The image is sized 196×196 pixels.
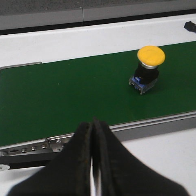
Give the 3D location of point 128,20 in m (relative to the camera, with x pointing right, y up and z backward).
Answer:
(0.085, 0.215, -0.555)

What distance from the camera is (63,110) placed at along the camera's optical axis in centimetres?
31.6

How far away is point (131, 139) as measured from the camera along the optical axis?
36.6 cm

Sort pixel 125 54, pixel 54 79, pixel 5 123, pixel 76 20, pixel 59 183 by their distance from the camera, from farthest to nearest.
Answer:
pixel 76 20 > pixel 125 54 > pixel 54 79 > pixel 5 123 > pixel 59 183

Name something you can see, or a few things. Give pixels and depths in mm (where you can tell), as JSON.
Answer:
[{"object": "black cable plug", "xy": [191, 27]}, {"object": "yellow button", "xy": [149, 67], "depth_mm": 280}]

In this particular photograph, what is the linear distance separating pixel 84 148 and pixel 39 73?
29.4cm

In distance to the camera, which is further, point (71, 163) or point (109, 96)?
point (109, 96)

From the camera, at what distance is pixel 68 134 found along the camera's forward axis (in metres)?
0.29

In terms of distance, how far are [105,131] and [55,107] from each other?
22.5cm

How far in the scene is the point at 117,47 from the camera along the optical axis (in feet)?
1.63

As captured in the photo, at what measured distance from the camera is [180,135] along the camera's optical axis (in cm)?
37.1

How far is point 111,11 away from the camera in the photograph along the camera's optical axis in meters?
0.52

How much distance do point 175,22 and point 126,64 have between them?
28.0 centimetres

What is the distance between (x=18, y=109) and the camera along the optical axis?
1.034ft

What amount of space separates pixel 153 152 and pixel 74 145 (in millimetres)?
294

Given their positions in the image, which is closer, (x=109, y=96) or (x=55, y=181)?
(x=55, y=181)

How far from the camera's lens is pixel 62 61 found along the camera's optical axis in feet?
1.22

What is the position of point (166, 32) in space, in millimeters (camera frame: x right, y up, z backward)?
(180, 171, -528)
